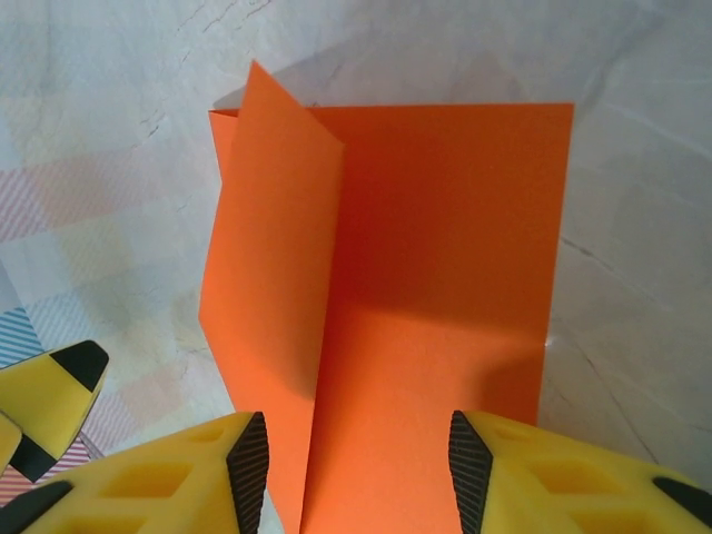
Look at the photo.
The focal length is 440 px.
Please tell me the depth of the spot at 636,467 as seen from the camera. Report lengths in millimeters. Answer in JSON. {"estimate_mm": 65}
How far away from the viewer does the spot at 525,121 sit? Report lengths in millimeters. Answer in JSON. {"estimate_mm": 67}
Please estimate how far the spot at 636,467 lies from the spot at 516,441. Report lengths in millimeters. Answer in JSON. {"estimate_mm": 17}
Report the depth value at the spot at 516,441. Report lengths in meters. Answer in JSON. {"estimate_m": 0.074}
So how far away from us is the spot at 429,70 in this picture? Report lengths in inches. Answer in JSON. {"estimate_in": 2.9}
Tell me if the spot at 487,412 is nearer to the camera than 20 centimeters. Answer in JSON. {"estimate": true}
